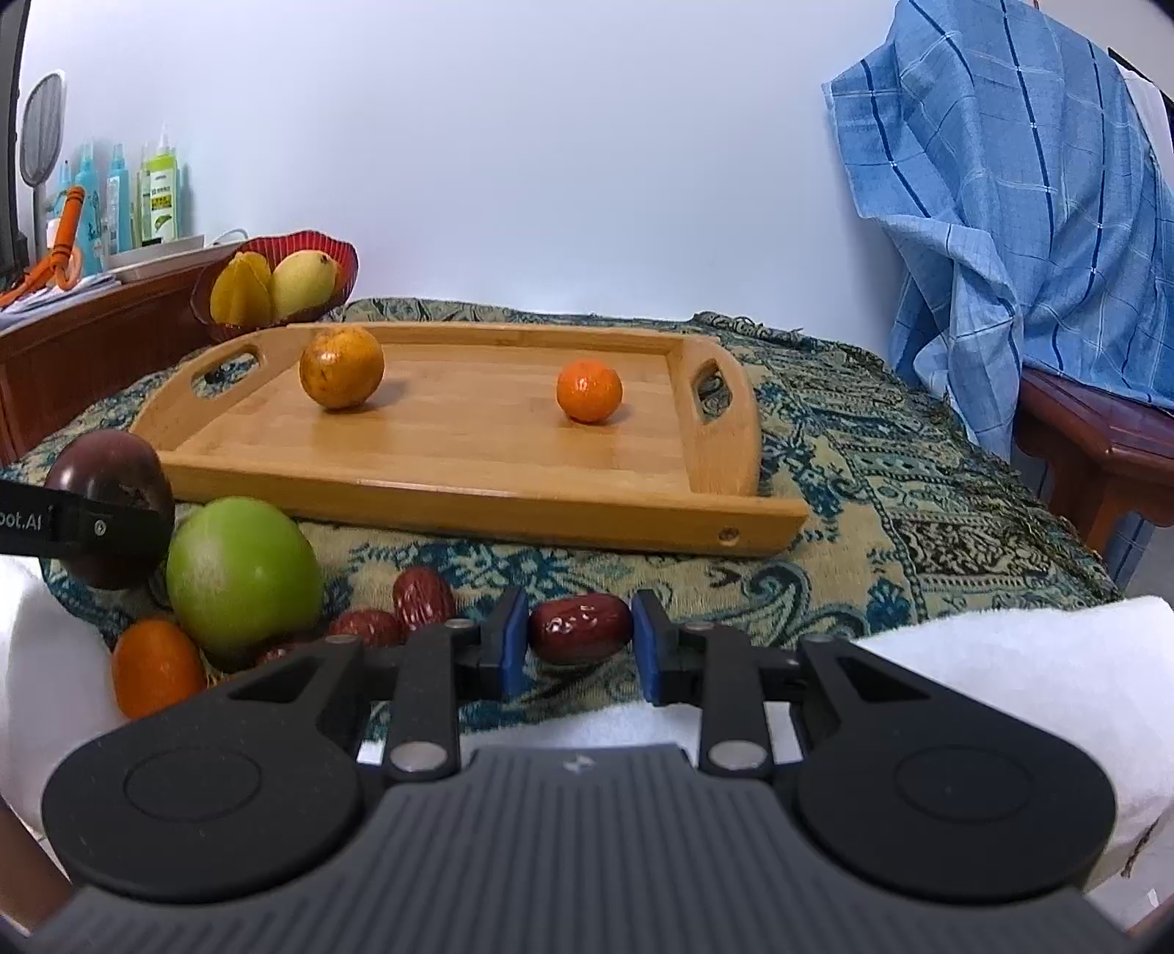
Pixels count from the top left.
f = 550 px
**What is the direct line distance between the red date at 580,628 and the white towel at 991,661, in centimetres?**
roughly 15.0 centimetres

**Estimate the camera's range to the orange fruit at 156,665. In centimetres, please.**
roughly 12.4 centimetres

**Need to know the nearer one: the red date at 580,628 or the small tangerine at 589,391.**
the red date

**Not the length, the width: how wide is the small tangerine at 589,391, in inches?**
roughly 1.4 inches

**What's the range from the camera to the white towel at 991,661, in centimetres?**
roughly 14.5 centimetres

